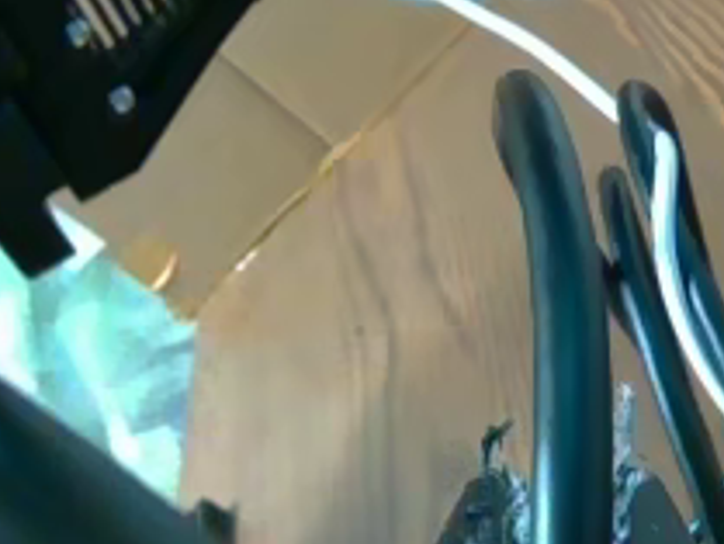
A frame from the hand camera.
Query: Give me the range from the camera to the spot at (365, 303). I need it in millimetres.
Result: about 782 millimetres
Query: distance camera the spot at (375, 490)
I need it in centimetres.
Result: about 61 centimetres
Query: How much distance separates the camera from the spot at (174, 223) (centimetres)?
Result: about 104 centimetres
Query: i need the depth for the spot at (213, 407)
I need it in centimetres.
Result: about 89 centimetres
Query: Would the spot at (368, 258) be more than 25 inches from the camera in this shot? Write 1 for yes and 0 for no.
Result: 1
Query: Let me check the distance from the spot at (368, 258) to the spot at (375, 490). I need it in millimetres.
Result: about 248 millimetres
